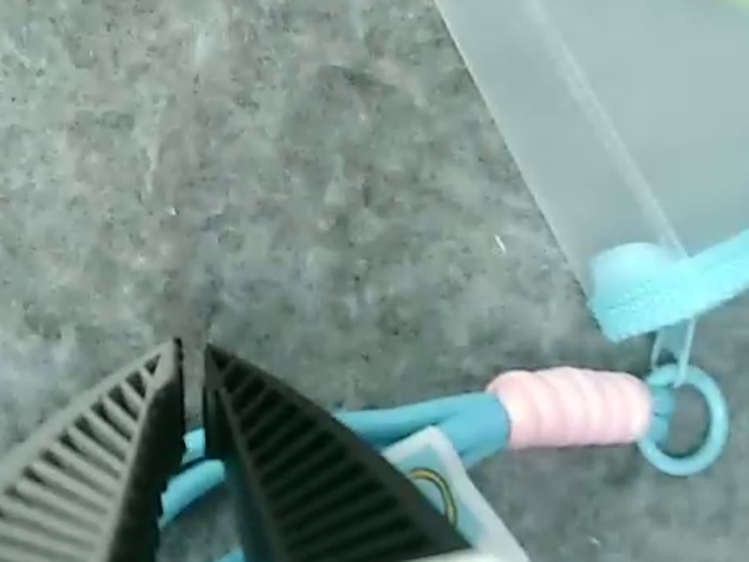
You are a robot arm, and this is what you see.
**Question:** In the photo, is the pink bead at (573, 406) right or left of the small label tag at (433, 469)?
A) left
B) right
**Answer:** B)

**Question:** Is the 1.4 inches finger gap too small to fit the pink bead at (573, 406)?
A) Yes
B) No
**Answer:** B)

